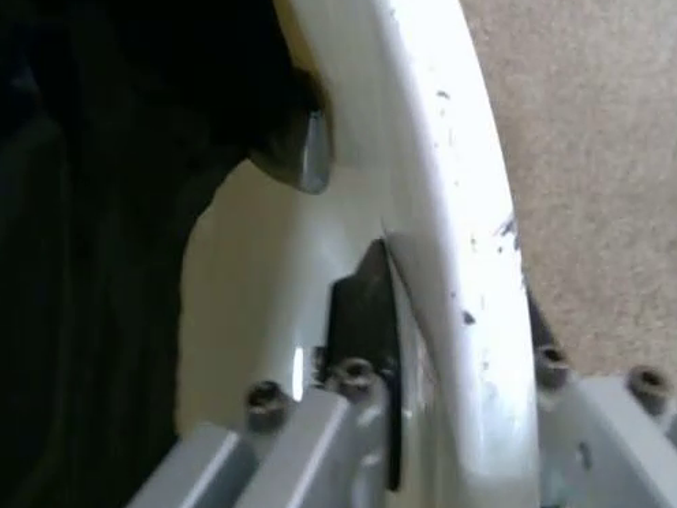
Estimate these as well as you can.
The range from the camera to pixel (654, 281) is 0.315 m.
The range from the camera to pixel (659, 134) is 0.320 m.
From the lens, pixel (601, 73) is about 0.327 m away.
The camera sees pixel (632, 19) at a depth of 0.326 m.
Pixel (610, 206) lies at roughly 0.321 m from the camera.
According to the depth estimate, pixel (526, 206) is 0.327 m from the camera.
